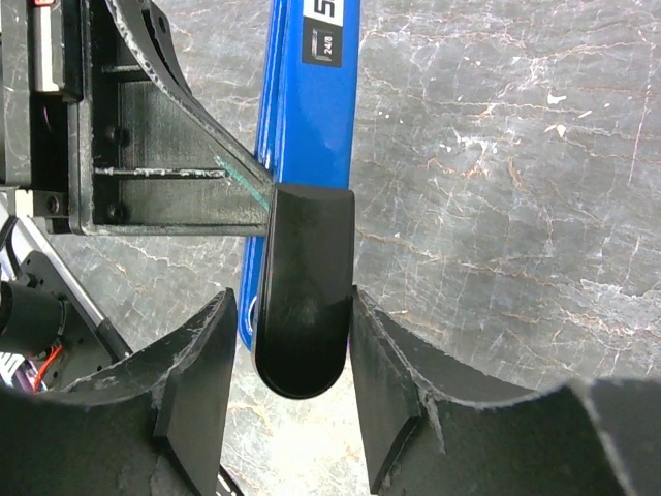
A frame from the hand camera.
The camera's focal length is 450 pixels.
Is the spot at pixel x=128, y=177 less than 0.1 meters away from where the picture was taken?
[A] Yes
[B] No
[B] No
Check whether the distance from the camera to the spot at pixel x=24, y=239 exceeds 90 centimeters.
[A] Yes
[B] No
[B] No
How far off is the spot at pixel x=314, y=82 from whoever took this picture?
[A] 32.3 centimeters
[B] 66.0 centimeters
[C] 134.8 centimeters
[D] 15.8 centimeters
[D] 15.8 centimeters
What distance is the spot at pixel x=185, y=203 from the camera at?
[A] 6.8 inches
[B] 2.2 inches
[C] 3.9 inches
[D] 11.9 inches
[A] 6.8 inches
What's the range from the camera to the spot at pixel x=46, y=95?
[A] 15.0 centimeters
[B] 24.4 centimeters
[A] 15.0 centimeters
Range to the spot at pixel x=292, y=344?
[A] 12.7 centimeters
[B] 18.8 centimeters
[A] 12.7 centimeters
